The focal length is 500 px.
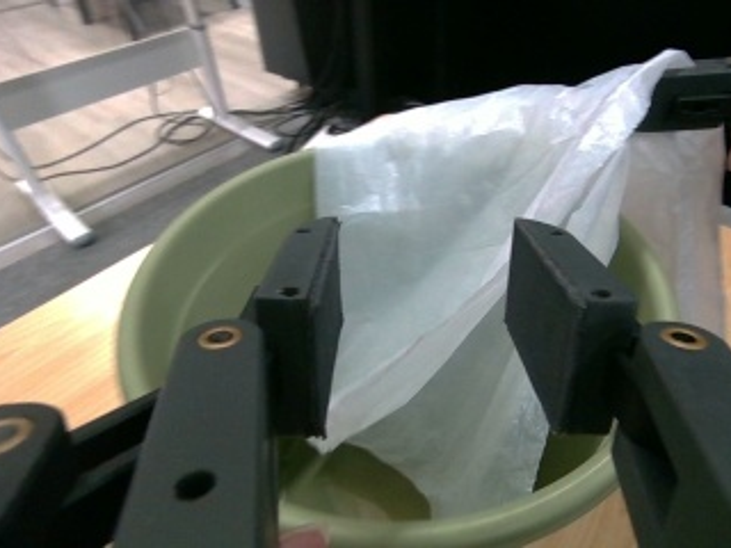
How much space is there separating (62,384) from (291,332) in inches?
16.65

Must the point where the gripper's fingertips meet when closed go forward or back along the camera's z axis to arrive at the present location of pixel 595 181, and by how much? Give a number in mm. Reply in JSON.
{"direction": "forward", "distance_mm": 72}

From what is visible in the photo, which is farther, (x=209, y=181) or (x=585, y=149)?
(x=209, y=181)

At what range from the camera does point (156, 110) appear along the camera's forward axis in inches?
88.22

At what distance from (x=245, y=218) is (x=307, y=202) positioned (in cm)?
3.8

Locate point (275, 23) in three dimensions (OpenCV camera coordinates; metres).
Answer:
(-0.347, -0.970, 1.939)

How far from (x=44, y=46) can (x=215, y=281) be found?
3.481m

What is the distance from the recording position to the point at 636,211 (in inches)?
8.57

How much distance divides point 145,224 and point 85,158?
58.8 cm

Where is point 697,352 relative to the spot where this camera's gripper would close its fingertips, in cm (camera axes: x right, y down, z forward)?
(3.6, 1.6, -4.0)

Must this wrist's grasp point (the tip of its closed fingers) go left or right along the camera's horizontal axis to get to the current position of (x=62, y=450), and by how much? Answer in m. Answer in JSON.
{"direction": "left", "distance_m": 0.046}

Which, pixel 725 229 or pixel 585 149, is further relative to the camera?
pixel 725 229

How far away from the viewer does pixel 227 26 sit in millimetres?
3117

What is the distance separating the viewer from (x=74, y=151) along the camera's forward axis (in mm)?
2039

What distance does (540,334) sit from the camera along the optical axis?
9.4 centimetres

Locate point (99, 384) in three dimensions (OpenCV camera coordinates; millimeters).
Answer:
(-216, 90, 417)

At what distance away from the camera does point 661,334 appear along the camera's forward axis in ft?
0.238

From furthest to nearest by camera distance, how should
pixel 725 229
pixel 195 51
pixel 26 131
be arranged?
pixel 26 131 > pixel 195 51 > pixel 725 229

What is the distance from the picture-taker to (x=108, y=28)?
315.5cm

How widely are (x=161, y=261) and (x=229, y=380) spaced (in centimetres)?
16.9

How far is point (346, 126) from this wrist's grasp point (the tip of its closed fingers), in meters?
1.962

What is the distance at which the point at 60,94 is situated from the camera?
1664 mm

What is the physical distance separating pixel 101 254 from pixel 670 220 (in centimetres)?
163.4

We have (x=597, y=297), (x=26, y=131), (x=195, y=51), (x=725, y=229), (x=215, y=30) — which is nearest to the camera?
(x=597, y=297)

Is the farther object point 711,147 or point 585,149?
point 711,147

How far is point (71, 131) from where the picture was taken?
7.126 ft

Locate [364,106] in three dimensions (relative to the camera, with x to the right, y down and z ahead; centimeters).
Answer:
(-0.2, -59.3, 175.3)
